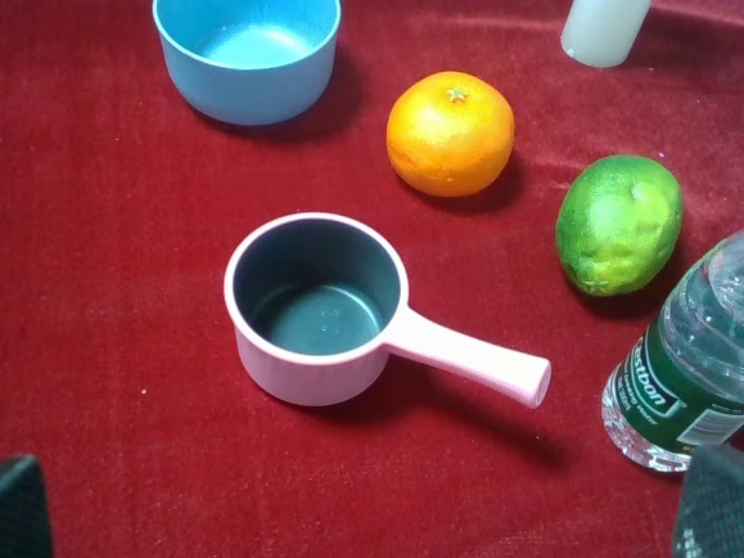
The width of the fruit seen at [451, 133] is 8cm.
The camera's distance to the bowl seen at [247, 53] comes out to 54cm.
